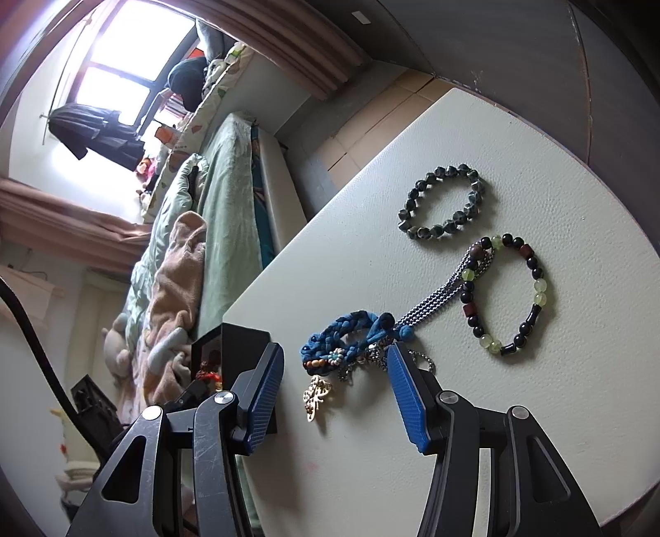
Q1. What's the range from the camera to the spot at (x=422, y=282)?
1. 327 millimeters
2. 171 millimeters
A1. 2

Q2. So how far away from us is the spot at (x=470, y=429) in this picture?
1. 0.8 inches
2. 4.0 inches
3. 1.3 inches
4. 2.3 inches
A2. 4

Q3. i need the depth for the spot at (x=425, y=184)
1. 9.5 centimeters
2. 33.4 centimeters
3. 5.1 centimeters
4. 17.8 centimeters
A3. 4

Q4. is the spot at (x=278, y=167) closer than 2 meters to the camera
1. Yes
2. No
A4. 1

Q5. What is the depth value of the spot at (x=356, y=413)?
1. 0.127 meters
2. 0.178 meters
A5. 2

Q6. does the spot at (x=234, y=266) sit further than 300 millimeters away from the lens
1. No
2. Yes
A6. 2

